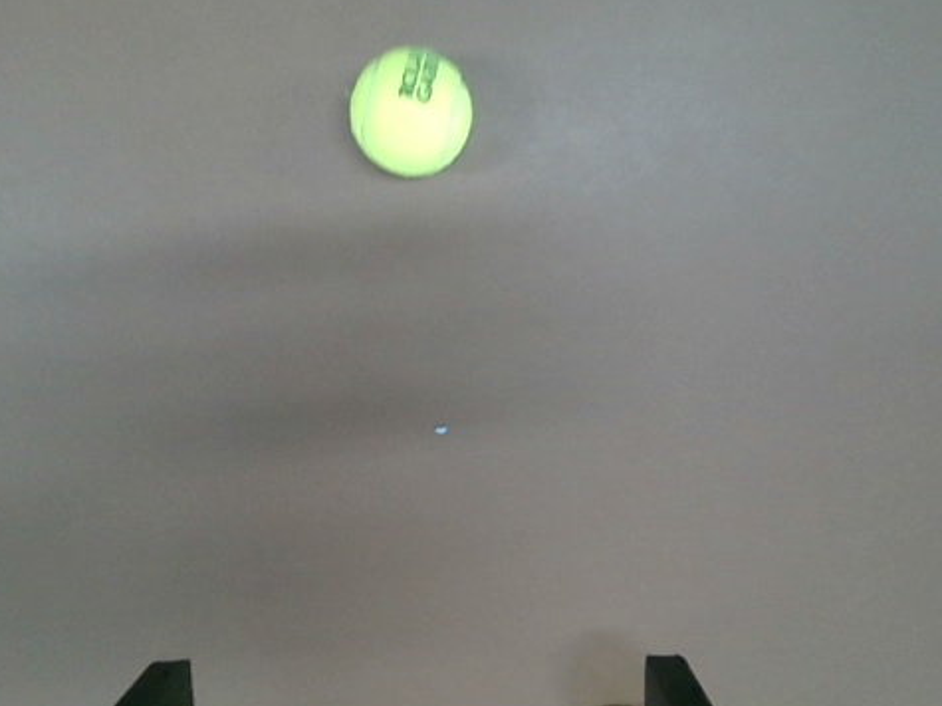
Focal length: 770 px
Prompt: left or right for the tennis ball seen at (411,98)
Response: Left.

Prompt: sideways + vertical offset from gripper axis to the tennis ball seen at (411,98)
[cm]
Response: Left 1.8 cm, then up 18.4 cm.

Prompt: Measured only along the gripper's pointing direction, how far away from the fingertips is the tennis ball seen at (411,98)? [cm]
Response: 26.0 cm.

